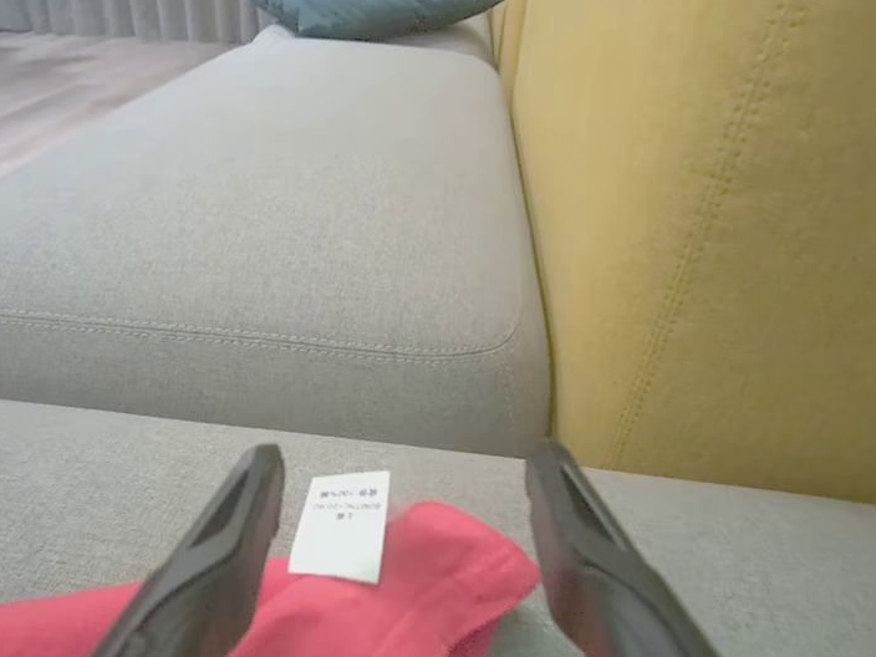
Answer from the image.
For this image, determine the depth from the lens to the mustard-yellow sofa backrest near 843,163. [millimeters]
264mm, roughly.

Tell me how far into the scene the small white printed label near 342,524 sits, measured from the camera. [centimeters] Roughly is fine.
Maybe 17cm.

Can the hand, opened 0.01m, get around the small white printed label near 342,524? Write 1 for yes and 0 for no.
0

